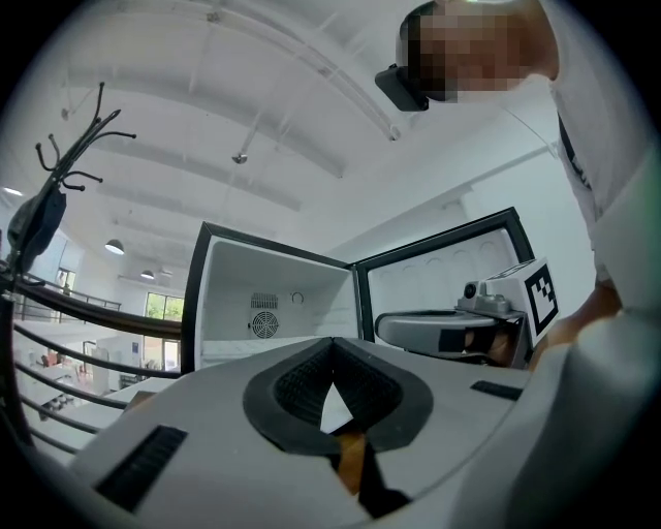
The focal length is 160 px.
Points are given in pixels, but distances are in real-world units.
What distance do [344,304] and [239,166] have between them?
3777 mm

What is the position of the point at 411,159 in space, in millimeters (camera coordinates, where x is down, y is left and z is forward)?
(-1766, -1384, 2203)

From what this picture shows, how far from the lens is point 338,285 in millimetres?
518

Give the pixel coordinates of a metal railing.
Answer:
(62, 309)

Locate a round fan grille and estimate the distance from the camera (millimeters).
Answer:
(265, 324), 472 millimeters

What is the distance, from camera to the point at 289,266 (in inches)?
15.65

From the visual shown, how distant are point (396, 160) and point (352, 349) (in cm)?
323.0

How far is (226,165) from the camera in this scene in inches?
104.76

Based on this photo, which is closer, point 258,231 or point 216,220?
point 216,220

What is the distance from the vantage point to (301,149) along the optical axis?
2.60 meters

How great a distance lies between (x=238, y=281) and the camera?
42.4cm

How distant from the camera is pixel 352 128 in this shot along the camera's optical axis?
2.31m

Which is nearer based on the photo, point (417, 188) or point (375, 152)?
point (417, 188)

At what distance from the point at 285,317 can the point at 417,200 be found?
251.0cm

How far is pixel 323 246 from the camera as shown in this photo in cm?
358.0

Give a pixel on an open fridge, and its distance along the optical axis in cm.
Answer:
(272,301), 51.2 cm

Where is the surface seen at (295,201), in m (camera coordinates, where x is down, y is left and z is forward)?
(-1.659, 0.941, 4.029)

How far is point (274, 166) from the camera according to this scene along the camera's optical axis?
2956mm

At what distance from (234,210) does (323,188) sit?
99.28 inches

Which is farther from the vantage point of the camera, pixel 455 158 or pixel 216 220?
pixel 216 220
